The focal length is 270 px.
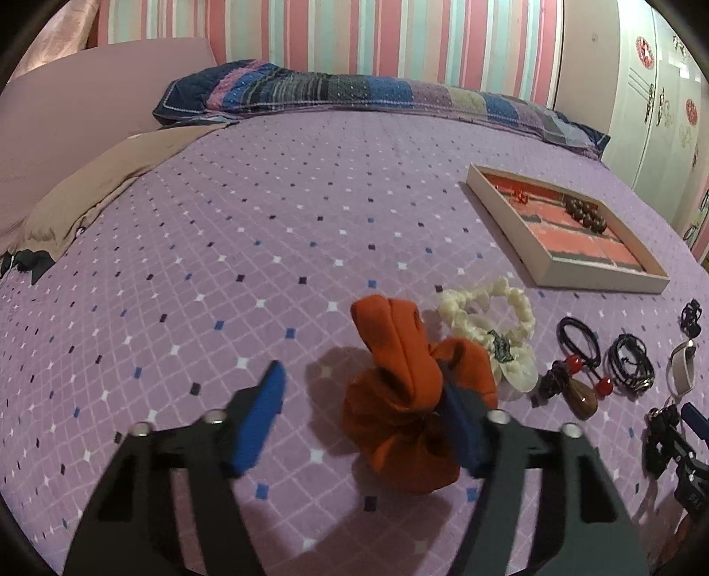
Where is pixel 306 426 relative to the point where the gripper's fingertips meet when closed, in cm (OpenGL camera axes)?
(-2.6, -3.9, -0.3)

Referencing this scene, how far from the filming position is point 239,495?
101mm

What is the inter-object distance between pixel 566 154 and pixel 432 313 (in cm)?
119.4

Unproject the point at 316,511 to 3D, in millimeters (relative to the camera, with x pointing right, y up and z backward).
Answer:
(-19, -108, -100)

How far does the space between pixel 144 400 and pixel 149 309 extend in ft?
0.28

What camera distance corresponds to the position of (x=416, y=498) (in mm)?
105

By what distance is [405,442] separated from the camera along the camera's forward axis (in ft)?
0.34

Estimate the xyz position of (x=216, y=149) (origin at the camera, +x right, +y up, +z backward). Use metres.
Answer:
(-0.330, 0.336, -0.524)

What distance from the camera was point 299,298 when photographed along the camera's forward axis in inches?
7.83

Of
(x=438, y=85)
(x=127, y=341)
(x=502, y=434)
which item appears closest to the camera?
(x=502, y=434)

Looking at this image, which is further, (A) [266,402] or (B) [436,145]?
(B) [436,145]

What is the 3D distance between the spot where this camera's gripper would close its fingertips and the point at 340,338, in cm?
4.6

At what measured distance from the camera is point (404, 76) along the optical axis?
4.109 feet

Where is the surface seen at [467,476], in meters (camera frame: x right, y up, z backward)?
(0.059, -0.098, -0.111)

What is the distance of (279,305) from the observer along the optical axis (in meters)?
0.19

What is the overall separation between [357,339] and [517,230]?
0.700ft

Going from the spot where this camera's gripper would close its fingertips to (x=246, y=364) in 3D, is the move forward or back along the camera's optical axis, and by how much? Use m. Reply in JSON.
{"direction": "forward", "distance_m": 0.027}

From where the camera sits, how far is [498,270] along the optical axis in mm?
235

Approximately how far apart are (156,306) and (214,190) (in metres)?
0.23

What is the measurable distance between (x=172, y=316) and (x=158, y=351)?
0.03 metres

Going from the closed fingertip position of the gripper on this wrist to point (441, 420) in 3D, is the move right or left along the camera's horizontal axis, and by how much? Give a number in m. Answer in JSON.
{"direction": "right", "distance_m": 0.033}

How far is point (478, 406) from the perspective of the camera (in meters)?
0.08

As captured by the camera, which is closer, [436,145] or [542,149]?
[436,145]

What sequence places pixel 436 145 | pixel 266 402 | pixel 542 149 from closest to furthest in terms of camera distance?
1. pixel 266 402
2. pixel 436 145
3. pixel 542 149

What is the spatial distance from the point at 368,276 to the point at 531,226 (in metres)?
0.25

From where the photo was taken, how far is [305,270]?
22.3 centimetres
